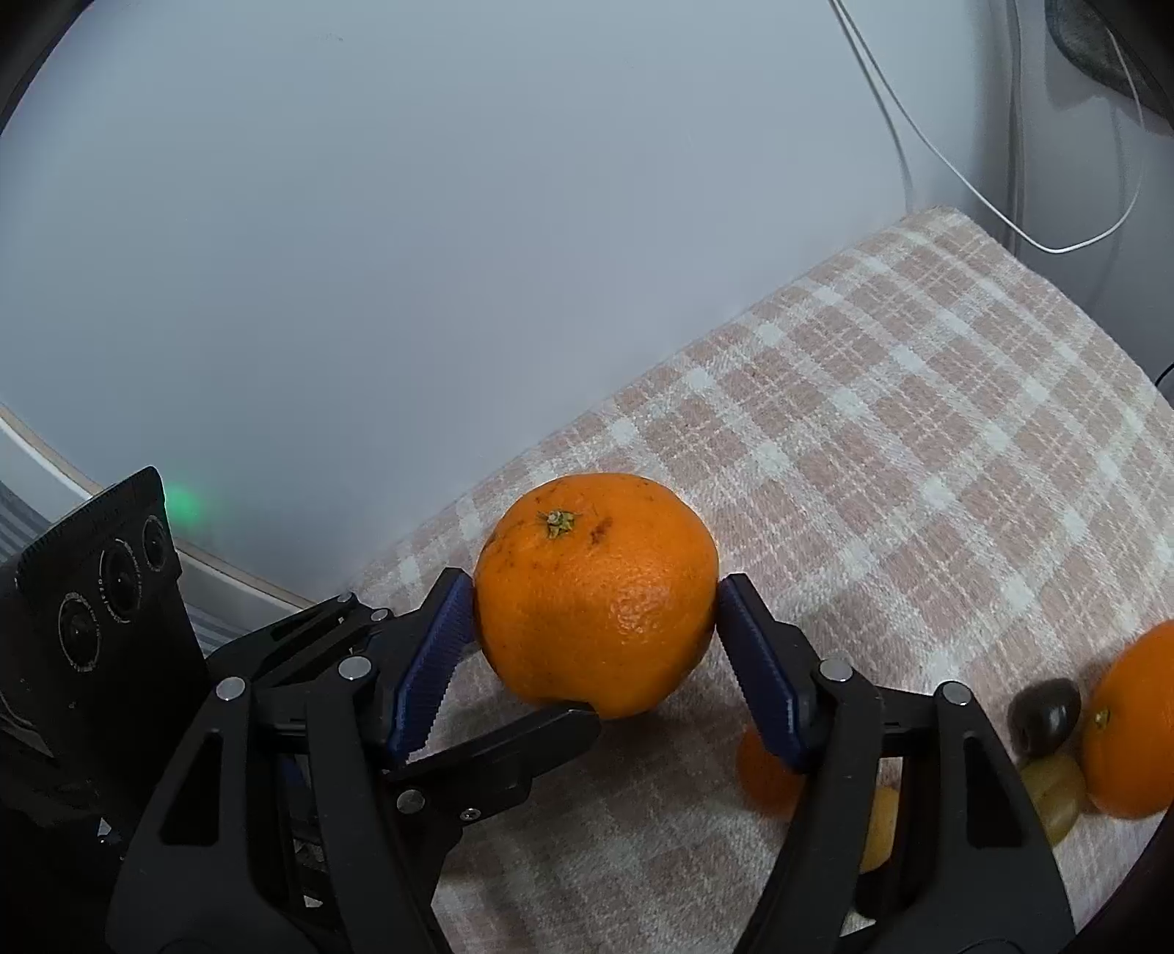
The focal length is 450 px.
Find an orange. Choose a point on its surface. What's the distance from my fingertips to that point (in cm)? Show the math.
Where the fingertips would meet: at (594, 588), depth: about 12.9 cm
Orange: at (596, 574), depth: about 9.9 cm
Forward = object depth - fingertip depth = 9.9 - 12.9 = -3.0 cm
Right of the fingertips: about 0.0 cm
Down from the fingertips: about -1.2 cm
Distance = sqrt(forward^2 + right^2 + down^2) = sqrt((-3.0)^2 + 0.0^2 + (-1.2)^2) = 3.2 cm
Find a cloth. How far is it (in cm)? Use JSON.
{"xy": [927, 459], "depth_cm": 12.9}
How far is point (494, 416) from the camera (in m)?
0.188
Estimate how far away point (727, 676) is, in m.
0.123
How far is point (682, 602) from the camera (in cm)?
10.1
